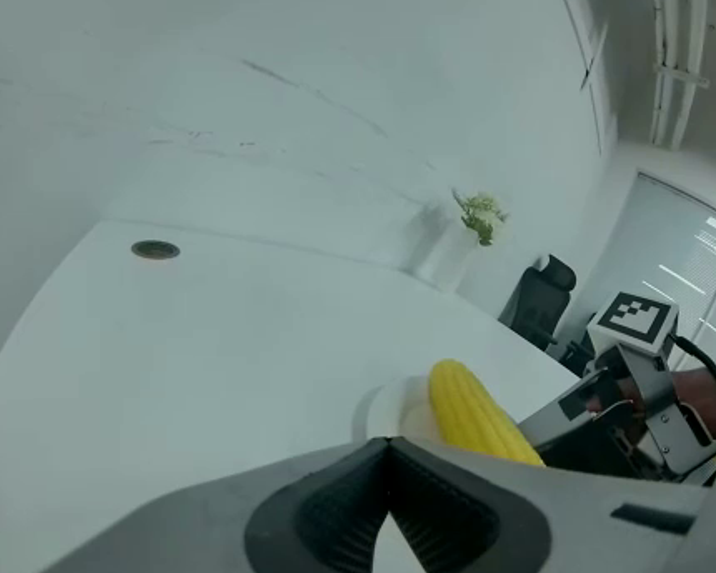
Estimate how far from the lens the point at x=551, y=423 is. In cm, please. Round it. 15
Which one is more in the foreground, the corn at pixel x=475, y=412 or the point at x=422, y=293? corn at pixel x=475, y=412
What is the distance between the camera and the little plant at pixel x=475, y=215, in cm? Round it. 68
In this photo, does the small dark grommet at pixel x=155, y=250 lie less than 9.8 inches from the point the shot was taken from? no
